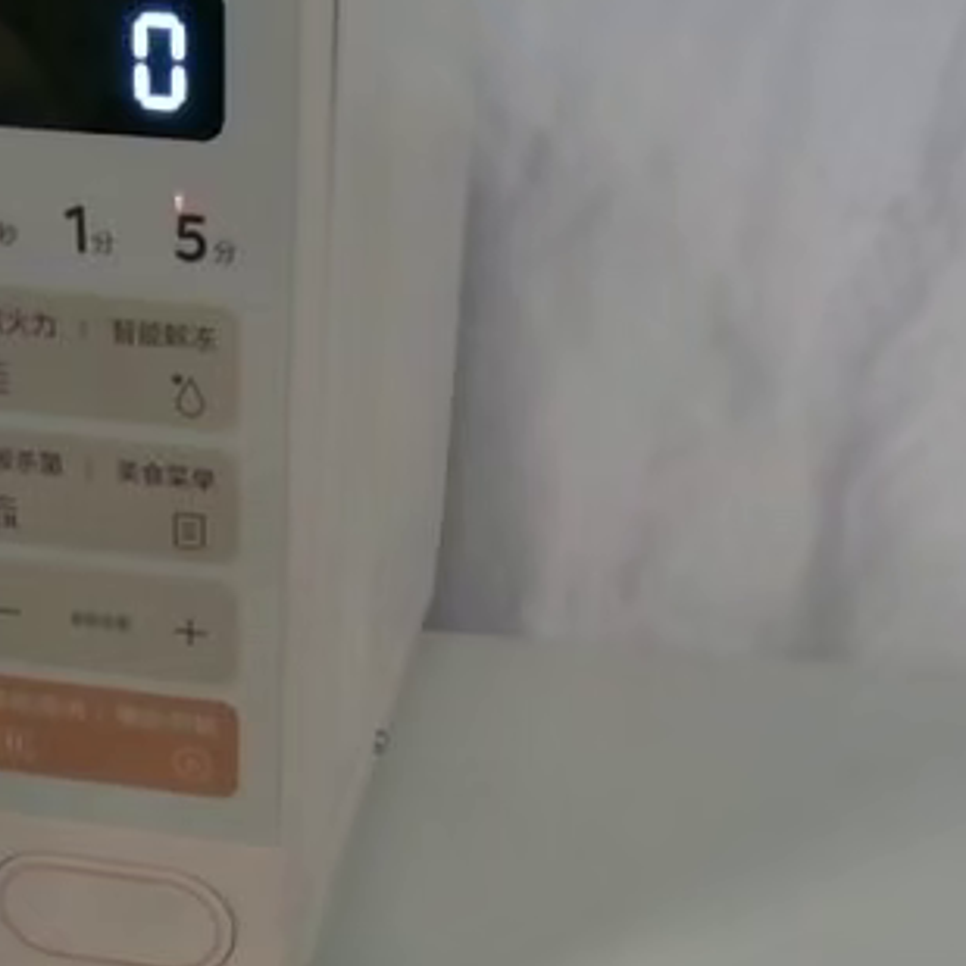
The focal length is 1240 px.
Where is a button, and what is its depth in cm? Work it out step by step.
Position in the image: (17, 348)
Edges: (78, 416), (90, 298)
Apparent size = √((90 - 78)² + (416 - 298)²) = 119 px
Physical size ≈ 2.2 cm
Depth = focal length · physical size / apparent size = 1240 · 2.2 / 119 = 22.9 cm
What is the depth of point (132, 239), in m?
0.216
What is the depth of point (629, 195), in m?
0.536
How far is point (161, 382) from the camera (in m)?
0.226
